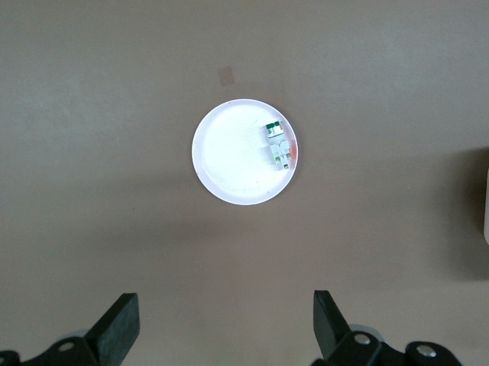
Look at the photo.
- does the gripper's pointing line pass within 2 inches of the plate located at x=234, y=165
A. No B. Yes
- A. No
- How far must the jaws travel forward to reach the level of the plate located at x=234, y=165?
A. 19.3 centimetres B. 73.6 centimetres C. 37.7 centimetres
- C. 37.7 centimetres
